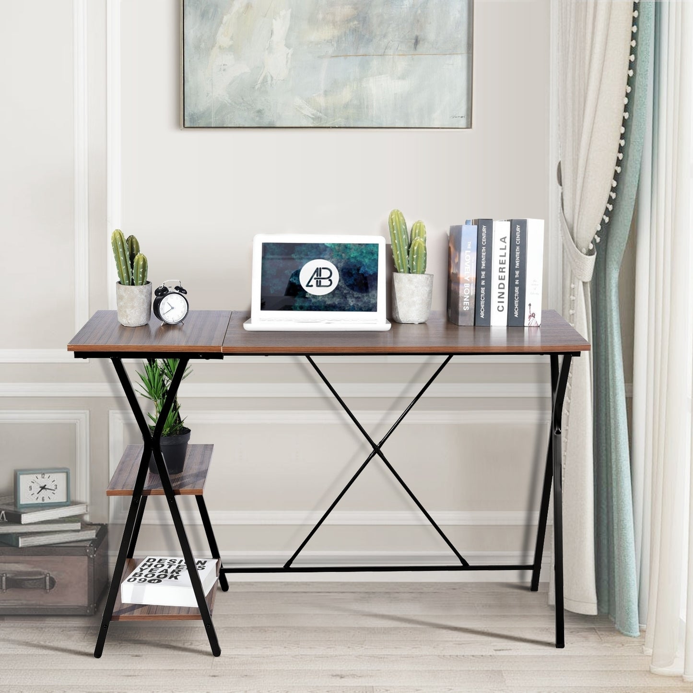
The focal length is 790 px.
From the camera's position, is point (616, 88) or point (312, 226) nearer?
point (616, 88)

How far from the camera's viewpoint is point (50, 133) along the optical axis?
2393 mm

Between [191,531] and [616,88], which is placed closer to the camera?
[616,88]

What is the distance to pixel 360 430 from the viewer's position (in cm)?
248

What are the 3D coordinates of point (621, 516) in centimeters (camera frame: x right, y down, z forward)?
(76, 47, 218)

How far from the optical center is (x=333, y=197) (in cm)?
244

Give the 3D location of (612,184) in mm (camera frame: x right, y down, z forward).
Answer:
(717, -438, 2125)

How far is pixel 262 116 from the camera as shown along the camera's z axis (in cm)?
240

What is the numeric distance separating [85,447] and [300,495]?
28.0 inches

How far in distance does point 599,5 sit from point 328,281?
101cm

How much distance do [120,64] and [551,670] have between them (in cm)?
213

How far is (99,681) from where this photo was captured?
6.73 feet

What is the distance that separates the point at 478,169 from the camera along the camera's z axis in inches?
95.8

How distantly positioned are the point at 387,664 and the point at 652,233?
4.50ft

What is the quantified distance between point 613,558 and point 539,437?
450 mm

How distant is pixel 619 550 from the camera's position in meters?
2.20

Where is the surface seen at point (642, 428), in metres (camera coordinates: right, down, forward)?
(0.85, 0.24, 2.26)

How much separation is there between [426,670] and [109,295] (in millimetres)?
1448

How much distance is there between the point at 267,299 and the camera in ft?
6.72

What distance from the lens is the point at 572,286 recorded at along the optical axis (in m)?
2.28
